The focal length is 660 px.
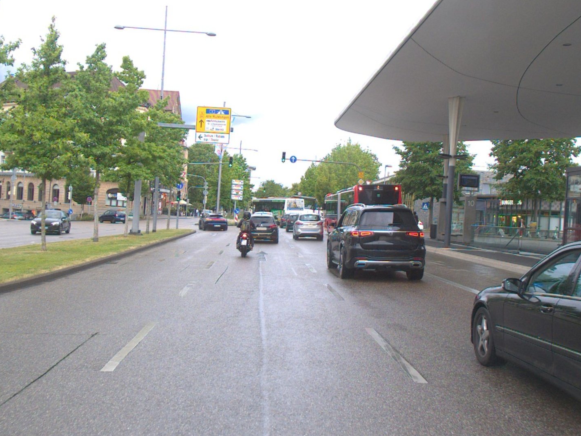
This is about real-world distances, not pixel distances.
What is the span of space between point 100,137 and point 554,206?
178 ft

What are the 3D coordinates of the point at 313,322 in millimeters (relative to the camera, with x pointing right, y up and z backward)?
(334, -1443, -9603)

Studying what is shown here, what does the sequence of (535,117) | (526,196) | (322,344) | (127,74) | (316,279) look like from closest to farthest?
(322,344) → (316,279) → (127,74) → (535,117) → (526,196)

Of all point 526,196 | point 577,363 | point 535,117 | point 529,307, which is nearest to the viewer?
point 577,363

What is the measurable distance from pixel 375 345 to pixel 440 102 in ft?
93.4

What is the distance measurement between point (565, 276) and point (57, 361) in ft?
16.1

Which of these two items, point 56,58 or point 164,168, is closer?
point 56,58

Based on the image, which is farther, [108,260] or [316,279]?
[108,260]

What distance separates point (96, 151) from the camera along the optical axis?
26474mm

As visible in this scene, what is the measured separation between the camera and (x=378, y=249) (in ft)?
50.8

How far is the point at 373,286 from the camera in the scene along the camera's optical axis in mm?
15166

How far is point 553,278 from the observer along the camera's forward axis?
5.97 m

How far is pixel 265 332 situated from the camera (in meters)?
8.67

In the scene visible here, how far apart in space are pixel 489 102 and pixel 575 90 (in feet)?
15.7

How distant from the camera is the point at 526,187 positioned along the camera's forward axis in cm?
6033

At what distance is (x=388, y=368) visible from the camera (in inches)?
268

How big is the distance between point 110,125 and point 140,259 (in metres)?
8.38

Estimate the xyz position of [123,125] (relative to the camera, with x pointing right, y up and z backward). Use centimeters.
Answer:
(-705, 374, -2753)

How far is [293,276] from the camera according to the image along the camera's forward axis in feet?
54.7

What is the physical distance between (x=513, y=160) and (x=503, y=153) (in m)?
1.71

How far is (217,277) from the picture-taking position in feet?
52.7

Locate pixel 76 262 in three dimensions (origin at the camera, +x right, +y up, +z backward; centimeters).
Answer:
(-559, -112, -1700)

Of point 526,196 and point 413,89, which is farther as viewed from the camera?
point 526,196
